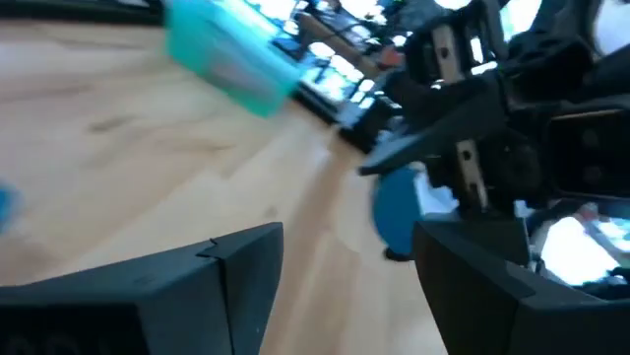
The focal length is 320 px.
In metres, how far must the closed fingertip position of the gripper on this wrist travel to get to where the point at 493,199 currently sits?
0.13

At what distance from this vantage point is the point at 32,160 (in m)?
0.21

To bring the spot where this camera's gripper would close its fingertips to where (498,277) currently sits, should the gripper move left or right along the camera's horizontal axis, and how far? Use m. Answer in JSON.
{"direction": "right", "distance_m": 0.027}

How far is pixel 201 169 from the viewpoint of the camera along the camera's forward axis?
12.06 inches

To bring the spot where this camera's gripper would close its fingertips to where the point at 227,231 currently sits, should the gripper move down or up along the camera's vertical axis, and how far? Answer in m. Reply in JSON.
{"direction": "down", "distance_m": 0.023}

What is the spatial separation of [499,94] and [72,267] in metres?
0.25

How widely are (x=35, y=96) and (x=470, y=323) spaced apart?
1.094ft

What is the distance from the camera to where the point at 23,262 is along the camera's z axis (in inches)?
6.53

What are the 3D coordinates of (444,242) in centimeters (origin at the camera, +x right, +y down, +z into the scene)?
(3.4, 1.6, 8.6)

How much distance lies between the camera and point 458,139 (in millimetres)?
166

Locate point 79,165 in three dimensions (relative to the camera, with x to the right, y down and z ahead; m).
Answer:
(-0.174, -0.011, 0.230)

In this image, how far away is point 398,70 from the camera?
210mm

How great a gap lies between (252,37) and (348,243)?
30.9cm

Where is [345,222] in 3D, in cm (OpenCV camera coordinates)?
(3.3, 5.0, 38.8)

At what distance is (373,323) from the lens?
0.28 m

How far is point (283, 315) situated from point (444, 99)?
0.604ft

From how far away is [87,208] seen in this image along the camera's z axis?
209 millimetres

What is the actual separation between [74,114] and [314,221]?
240 mm

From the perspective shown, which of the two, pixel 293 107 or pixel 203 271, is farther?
pixel 293 107

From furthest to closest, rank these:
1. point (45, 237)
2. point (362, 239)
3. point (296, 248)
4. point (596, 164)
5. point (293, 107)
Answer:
point (293, 107), point (362, 239), point (296, 248), point (45, 237), point (596, 164)

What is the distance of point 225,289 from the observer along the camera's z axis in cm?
6.4

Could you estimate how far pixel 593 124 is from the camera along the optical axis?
0.16 metres

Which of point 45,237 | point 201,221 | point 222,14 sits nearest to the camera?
point 45,237

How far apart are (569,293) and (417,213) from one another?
10.0cm

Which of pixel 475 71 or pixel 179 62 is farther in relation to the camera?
pixel 179 62

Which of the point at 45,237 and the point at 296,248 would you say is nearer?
the point at 45,237

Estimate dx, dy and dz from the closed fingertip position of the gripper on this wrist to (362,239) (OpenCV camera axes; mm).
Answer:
(43, 51, 274)
